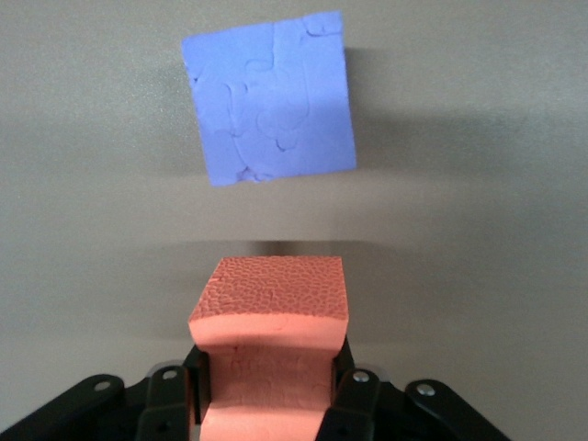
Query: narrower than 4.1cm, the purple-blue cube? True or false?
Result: false
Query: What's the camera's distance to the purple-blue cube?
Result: Maybe 13.7cm.
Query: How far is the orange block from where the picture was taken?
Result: Approximately 13.0cm.
